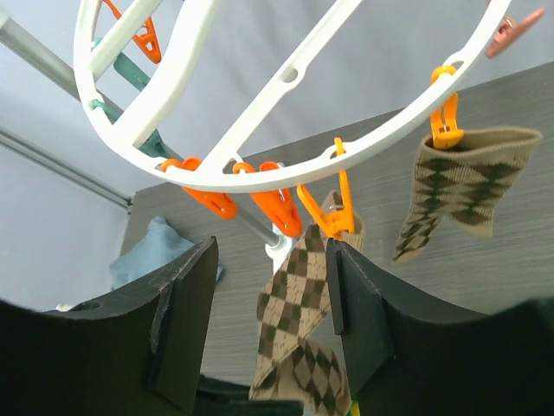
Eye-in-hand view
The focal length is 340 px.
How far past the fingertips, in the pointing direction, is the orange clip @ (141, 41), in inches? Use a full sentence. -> Counting only the direction the gripper points, the orange clip @ (141, 41) is ahead of the jaw tips by 9.7 in.
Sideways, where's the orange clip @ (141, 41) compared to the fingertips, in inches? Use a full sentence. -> To line the gripper up with the orange clip @ (141, 41), it needs to move 5.1 in left.
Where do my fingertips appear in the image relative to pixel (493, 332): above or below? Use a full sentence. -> The fingertips appear above pixel (493, 332) in the image.
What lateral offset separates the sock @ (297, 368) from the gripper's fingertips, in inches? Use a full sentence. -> The side-to-side move that centers the gripper on the sock @ (297, 368) is 0.8 in right.
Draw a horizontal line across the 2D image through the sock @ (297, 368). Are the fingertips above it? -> Yes.
